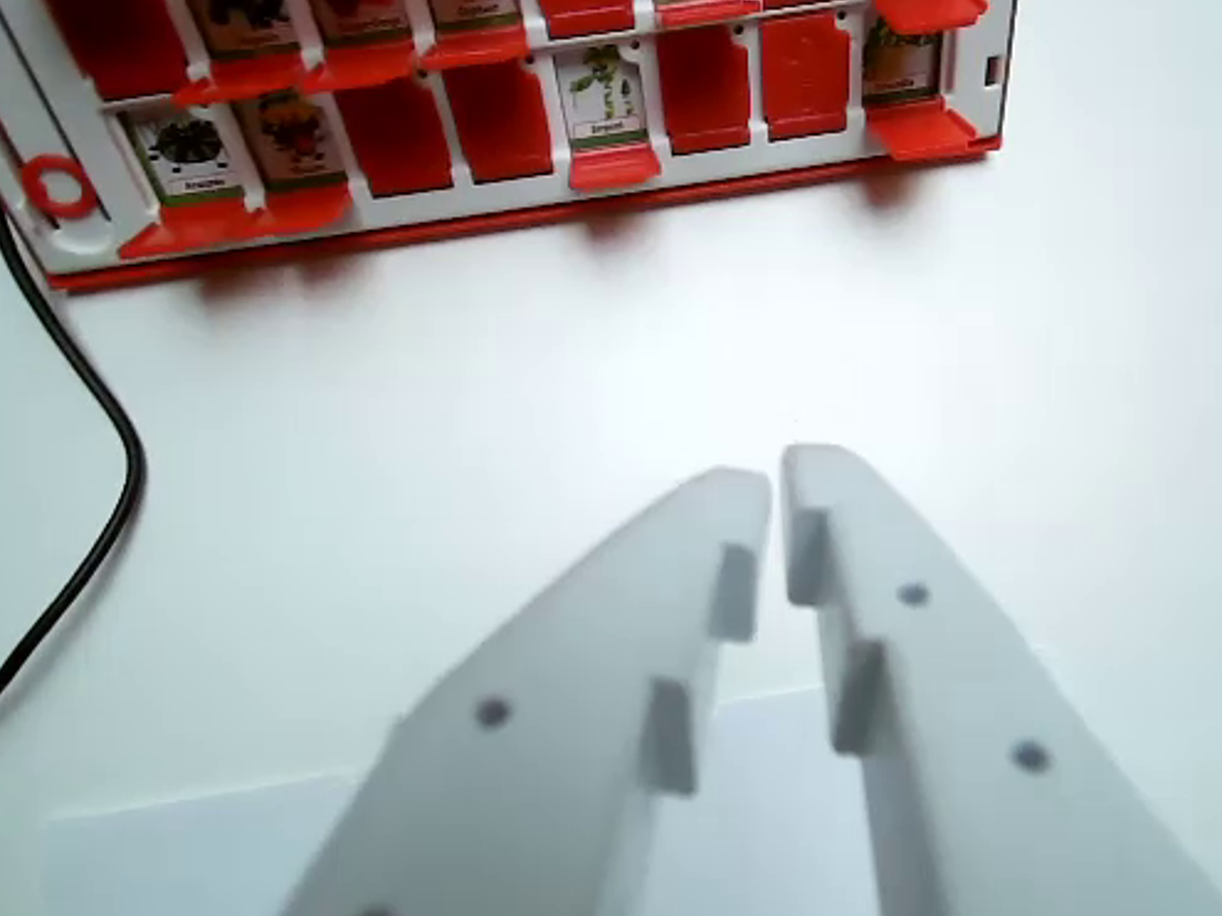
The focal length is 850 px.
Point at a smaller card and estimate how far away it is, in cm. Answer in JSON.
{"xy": [598, 82], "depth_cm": 26.2}
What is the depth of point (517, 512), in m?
0.256
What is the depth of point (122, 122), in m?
0.246
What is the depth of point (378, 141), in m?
0.259
